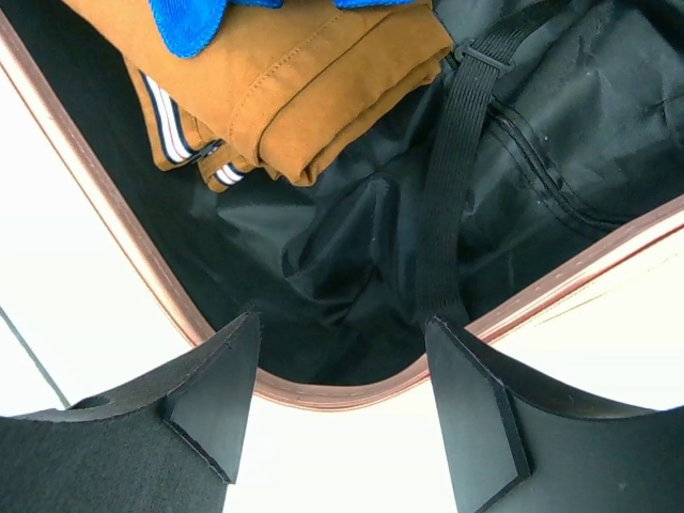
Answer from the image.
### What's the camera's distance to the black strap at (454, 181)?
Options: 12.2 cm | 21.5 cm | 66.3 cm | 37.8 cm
21.5 cm

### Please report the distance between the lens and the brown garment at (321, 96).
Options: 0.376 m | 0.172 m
0.172 m

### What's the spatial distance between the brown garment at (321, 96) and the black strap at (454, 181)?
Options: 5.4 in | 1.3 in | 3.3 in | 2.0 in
3.3 in

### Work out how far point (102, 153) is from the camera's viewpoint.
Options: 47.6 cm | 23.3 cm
23.3 cm

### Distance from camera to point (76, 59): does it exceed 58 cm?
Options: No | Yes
No

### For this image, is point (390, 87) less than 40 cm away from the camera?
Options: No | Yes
Yes

